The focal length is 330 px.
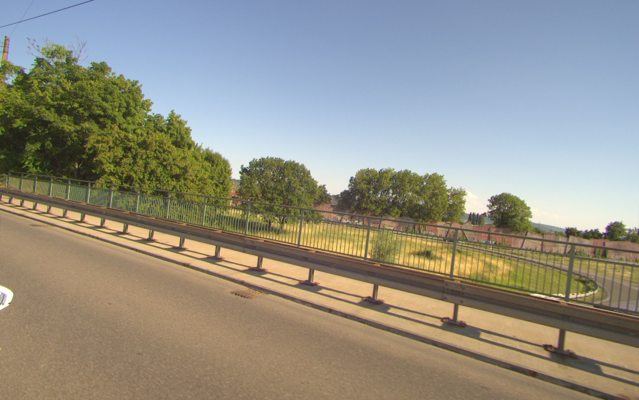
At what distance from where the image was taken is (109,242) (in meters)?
8.49

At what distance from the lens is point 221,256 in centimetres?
804

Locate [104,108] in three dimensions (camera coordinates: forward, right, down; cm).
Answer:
(2402, -1585, -706)

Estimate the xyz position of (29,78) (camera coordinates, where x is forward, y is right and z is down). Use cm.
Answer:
(2484, -2205, -946)

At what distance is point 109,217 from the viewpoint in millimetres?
9637

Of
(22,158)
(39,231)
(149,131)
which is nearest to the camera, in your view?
(39,231)

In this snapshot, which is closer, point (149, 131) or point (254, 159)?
point (149, 131)

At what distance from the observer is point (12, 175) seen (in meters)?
26.6

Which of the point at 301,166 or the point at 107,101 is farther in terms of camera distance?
the point at 301,166

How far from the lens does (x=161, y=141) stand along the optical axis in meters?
23.1

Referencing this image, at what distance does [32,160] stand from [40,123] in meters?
2.84

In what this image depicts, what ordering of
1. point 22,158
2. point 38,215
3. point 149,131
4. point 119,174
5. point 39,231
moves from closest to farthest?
point 39,231, point 38,215, point 119,174, point 149,131, point 22,158

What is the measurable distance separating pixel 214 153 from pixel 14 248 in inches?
2286

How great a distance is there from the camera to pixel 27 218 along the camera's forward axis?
11247 millimetres

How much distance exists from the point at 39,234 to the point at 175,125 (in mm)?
20570

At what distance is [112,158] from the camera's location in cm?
2134

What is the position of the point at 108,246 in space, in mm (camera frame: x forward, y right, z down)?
(8198, -5297, 889)

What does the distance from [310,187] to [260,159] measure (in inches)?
514

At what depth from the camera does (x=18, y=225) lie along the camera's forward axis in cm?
970

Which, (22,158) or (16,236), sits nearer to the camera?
(16,236)

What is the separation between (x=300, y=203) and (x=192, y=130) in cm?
3468

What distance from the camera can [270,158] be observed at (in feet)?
226

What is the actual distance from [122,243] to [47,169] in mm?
25427
